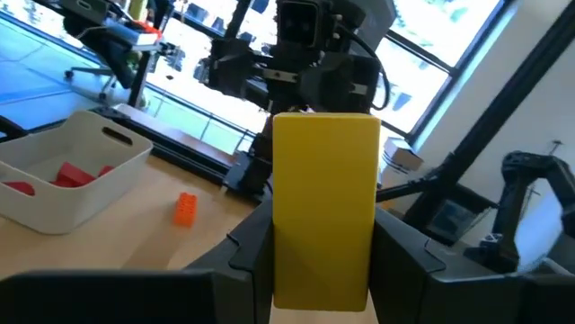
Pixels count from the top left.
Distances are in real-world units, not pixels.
What's the straight distance from point (220, 178) over to point (322, 32)? Roughly is fine.
418 millimetres.
Estimate the distance from the camera to point (322, 32). Roughly is fine.
324 millimetres.
What's the depth to point (112, 256)? Roughly is fine.
379 millimetres.
please estimate depth for point (145, 266)
Roughly is fine.
389 millimetres.
How far from the camera would you say point (453, 62) is? Roughly is fine.
3196 millimetres.
Q: distance between point (112, 256) and point (317, 239)? Roughly is fine.
392 millimetres.
I want to know how far point (220, 178) is from the camera. Roughly is fine.
650 millimetres.
